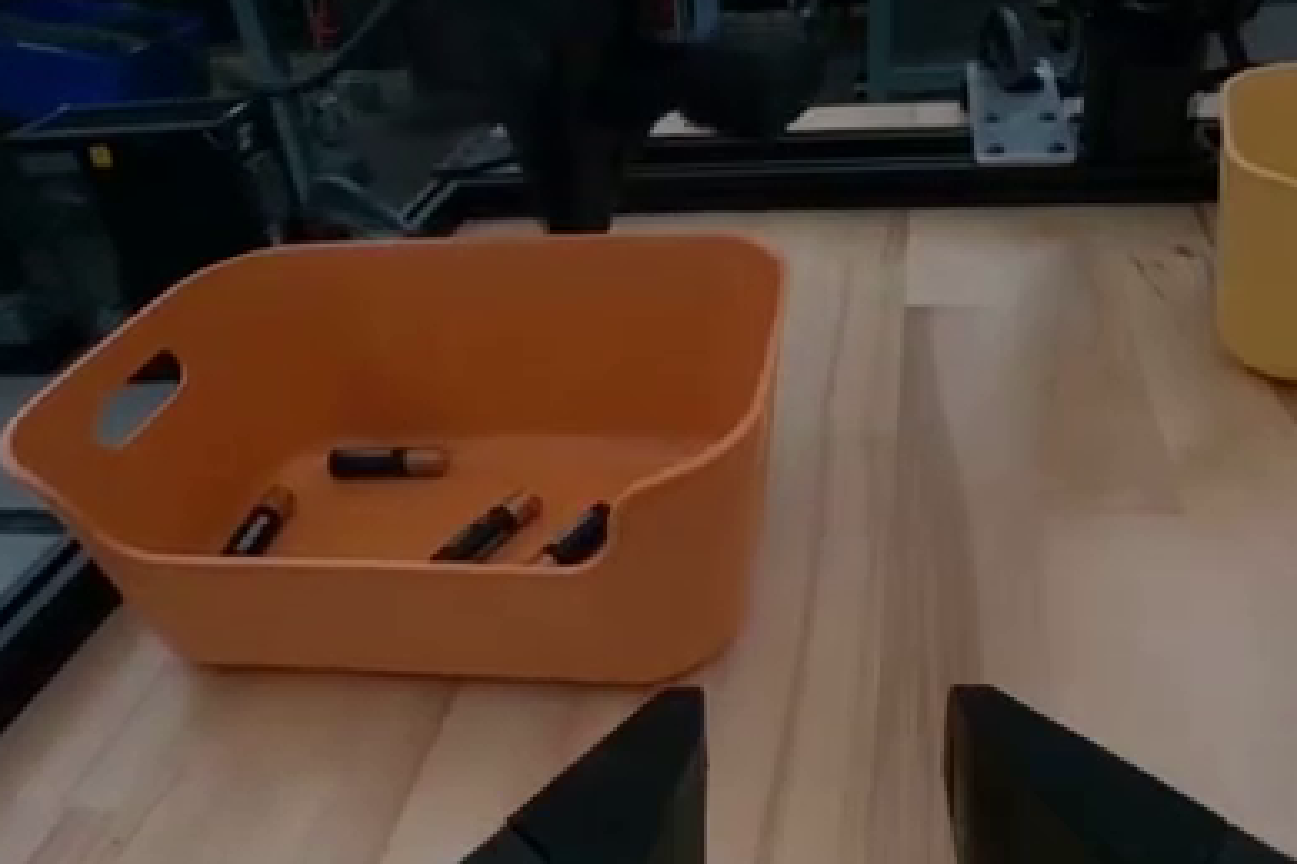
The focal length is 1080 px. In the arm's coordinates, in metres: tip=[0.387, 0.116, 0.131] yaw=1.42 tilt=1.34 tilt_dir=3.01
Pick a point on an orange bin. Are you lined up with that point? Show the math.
Orange bin: at (428, 438)
Where the gripper would land if lowered straight down: below the image
Offset right in the image ≈ -0.129 m
Offset up in the image ≈ 0.280 m
Image right, in the arm's axes = (cos(yaw), sin(yaw)) = (cos(1.42), sin(1.42)) = (0.150, 0.989)
Image up, in the arm's axes = (-sin(yaw), cos(yaw)) = (-0.989, 0.150)
Move = offset right × image right + offset up × image up = -0.129 × (0.150, 0.989) + 0.280 × (-0.989, 0.150) = (-0.296, -0.086) m
Goal = tip + move = (0.387, 0.116) + (-0.296, -0.086) = (0.091, 0.030) m
Distance to move = √((-0.296)² + (-0.086)²) = 0.308 m
Lined up (within 0.02 m)? 0.308 ≥ 0.02, so no
